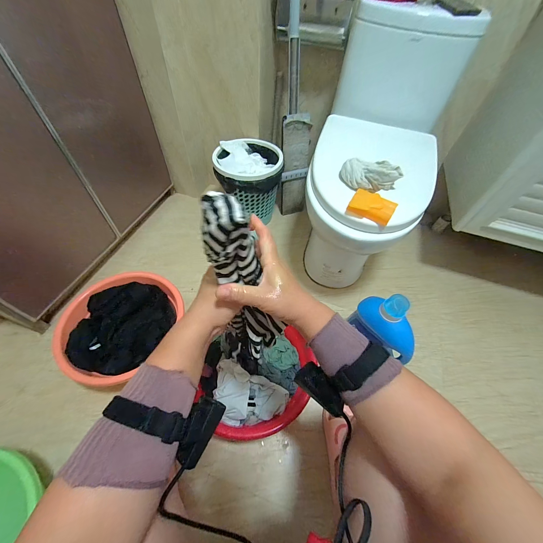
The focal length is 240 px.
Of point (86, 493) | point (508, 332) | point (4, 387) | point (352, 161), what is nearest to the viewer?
point (86, 493)

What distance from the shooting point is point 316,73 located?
0.95 metres

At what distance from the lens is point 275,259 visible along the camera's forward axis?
322mm

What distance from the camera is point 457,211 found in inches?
30.91

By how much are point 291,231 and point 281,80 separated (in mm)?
606

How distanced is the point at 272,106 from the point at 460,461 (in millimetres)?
1203

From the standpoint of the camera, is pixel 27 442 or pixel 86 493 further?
pixel 27 442

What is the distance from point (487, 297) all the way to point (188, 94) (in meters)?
1.40

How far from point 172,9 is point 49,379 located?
1.19 metres

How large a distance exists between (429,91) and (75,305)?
4.079 ft

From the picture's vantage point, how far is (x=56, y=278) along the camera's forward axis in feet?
2.73

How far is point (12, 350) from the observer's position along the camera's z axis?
2.557ft

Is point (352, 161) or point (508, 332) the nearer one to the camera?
point (352, 161)

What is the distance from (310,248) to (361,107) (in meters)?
0.53

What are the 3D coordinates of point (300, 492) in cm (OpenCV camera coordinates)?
(7.5, 55.7, 61.0)

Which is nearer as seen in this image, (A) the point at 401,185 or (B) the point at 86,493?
(B) the point at 86,493

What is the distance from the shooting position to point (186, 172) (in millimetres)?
1136

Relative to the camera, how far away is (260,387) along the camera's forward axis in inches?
25.65

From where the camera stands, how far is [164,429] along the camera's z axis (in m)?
0.24

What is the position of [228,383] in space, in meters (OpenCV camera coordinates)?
(-0.112, 0.292, 0.638)

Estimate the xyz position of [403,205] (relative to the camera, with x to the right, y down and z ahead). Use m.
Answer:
(0.465, -0.234, 0.853)

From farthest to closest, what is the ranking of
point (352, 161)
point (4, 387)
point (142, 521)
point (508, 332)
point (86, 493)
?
point (508, 332) > point (4, 387) > point (352, 161) > point (142, 521) > point (86, 493)

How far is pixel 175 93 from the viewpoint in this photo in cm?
87.1
